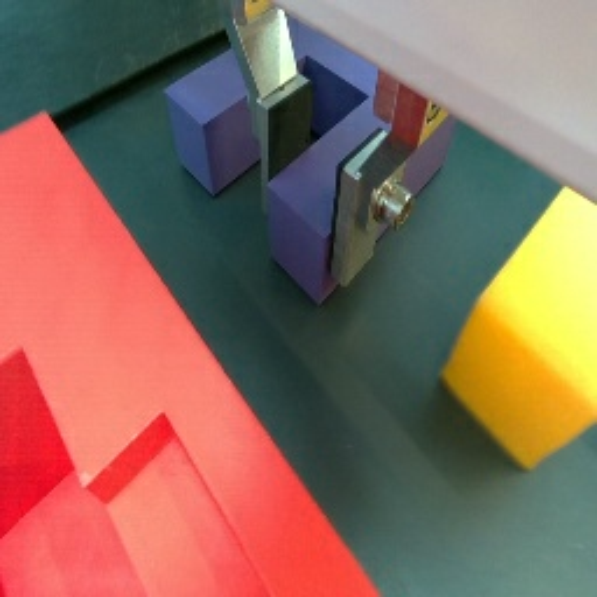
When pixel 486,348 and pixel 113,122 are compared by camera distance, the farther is pixel 113,122.
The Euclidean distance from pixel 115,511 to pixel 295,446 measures 0.064m.
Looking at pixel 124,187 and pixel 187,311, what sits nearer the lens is pixel 187,311.
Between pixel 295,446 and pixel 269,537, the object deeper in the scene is pixel 295,446.
